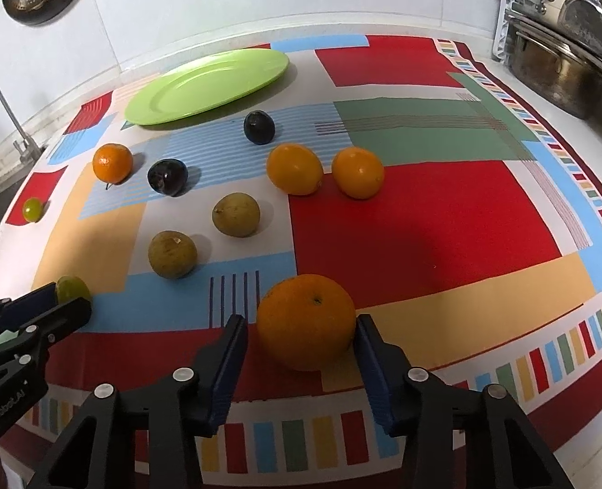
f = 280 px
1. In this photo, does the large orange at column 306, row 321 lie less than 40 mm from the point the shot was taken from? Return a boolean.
false
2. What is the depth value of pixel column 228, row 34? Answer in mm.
about 346 mm
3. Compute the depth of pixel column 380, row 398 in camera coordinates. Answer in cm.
about 7.2 cm
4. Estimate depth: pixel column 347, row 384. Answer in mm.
about 113 mm
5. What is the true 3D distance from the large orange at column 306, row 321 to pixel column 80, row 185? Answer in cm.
about 28.9 cm
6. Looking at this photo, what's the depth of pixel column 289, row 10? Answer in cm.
about 32.9 cm
